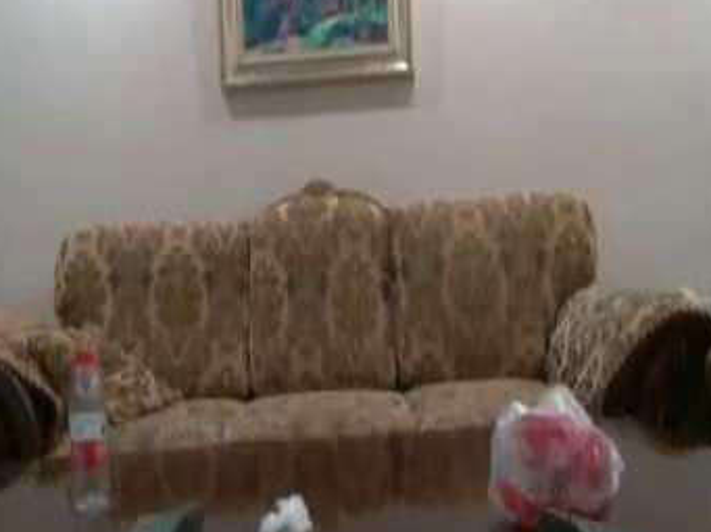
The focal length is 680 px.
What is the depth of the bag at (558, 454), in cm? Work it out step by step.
Actual size ≈ 15.8 cm
Edges: (491, 463), (613, 448)
Size in pixels = √((613 - 491)² + (463 - 448)²) = 123 px
Depth = focal length × actual size / size in pixels = 680 × 15.8 / 123 = 87.3 cm
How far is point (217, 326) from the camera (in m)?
2.452
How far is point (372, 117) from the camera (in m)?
2.734
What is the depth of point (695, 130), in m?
2.670
